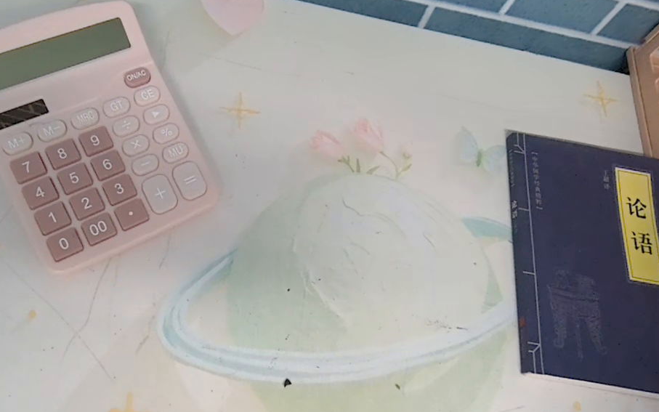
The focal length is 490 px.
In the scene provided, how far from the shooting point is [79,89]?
1.013 ft

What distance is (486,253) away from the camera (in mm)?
372

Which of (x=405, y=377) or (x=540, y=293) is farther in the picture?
(x=540, y=293)

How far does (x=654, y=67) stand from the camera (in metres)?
0.472

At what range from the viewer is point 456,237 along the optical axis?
37.1 centimetres

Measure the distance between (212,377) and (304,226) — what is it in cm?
11.4

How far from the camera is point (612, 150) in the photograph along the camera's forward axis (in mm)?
437

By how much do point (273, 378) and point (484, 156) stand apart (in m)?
0.239

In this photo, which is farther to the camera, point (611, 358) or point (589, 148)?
point (589, 148)

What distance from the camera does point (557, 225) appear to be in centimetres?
39.2

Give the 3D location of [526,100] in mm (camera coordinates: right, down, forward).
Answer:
(166, -81, 450)

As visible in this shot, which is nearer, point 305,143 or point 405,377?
point 405,377

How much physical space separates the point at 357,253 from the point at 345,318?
0.148ft

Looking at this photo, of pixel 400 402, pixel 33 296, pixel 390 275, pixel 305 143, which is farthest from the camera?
pixel 305 143

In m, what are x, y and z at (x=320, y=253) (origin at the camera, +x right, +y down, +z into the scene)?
(-0.008, 0.033, 0.335)

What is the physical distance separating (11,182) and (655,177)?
1.563 ft

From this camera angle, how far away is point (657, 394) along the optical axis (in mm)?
351

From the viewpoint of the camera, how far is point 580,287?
0.374m

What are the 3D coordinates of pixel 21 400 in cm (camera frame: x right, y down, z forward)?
(-17.1, 10.1, 24.6)

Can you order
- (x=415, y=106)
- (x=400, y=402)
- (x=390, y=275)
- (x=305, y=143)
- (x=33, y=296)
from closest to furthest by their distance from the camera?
1. (x=33, y=296)
2. (x=400, y=402)
3. (x=390, y=275)
4. (x=305, y=143)
5. (x=415, y=106)

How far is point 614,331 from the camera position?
36.5cm

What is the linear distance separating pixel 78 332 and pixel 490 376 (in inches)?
10.45

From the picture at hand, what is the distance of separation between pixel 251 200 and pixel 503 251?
0.191m
